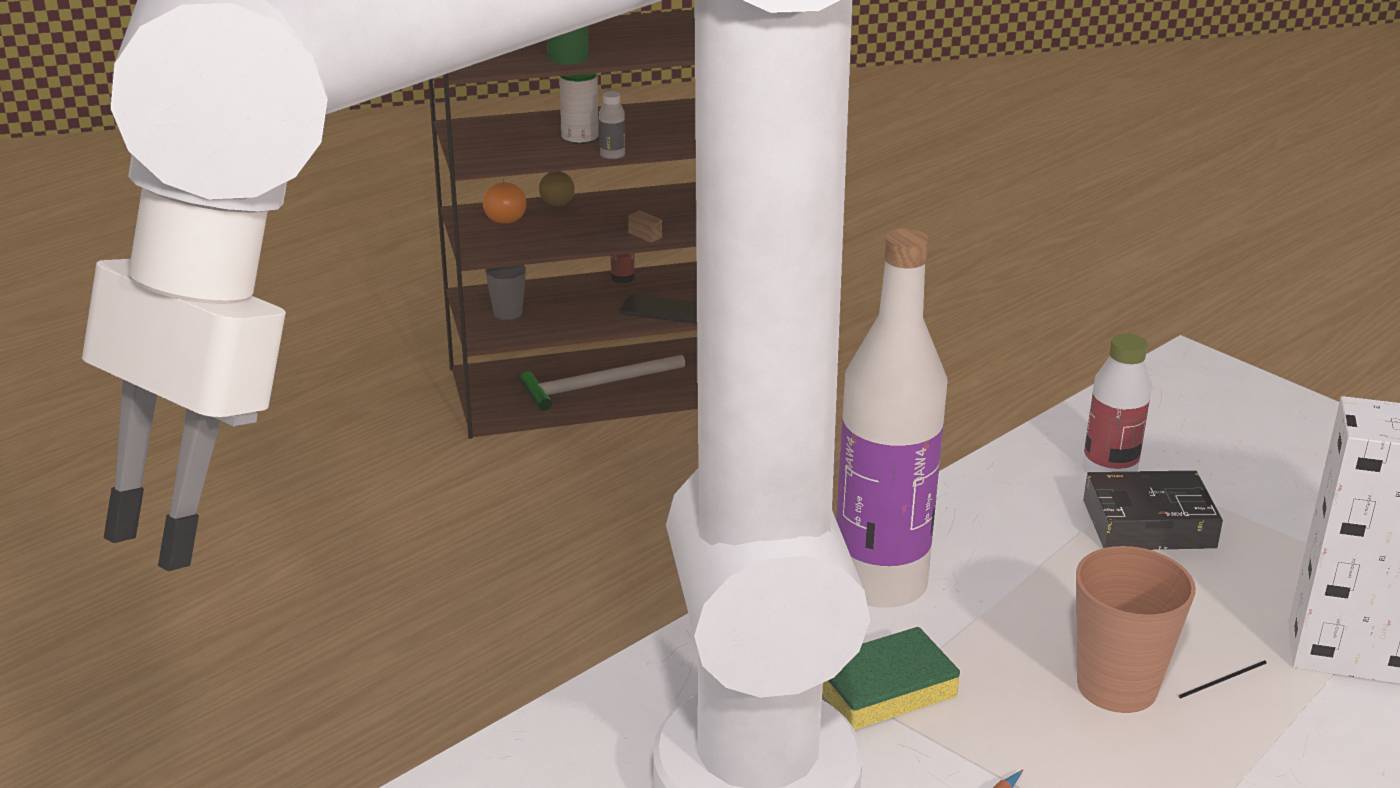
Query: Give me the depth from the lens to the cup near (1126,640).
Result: 1.2 meters
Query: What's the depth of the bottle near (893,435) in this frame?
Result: 1.3 meters
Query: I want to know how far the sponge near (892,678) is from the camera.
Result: 1.2 meters
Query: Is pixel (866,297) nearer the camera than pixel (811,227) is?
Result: no
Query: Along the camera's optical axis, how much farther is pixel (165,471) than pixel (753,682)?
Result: 2.0 meters
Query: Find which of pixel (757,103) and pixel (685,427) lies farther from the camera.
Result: pixel (685,427)
